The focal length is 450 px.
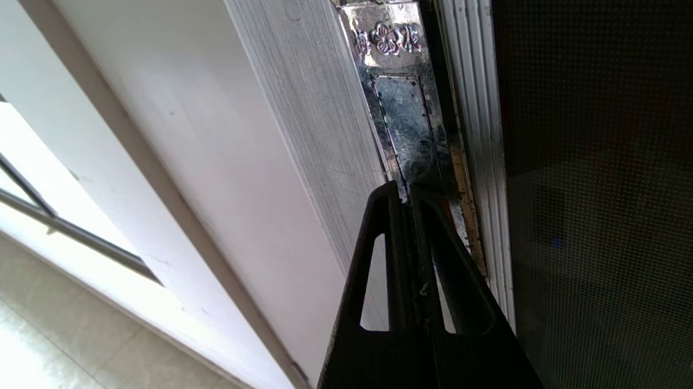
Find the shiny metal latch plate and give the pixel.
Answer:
[400,98]

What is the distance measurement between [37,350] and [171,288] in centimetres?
149.9

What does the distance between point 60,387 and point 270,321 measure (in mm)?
1562

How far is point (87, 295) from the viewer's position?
97.24 inches

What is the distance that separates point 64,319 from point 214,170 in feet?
7.26

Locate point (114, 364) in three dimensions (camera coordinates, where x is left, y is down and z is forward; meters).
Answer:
(1.037, 0.761, 2.035)

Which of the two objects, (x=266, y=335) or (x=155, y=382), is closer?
(x=266, y=335)

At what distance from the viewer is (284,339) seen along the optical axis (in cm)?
111.1

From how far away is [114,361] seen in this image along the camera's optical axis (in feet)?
6.71

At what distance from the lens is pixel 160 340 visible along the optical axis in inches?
81.05

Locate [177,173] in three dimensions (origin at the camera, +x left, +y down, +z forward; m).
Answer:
(0.291, -0.036, 0.797)

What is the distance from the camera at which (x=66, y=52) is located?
0.69 metres

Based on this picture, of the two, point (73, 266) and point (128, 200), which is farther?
point (73, 266)

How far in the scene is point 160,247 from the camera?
1053 mm

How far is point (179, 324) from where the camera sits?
1646 millimetres

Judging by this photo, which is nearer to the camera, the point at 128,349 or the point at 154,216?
the point at 154,216

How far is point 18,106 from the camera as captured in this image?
3.193 ft

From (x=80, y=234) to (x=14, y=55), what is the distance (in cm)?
128.2
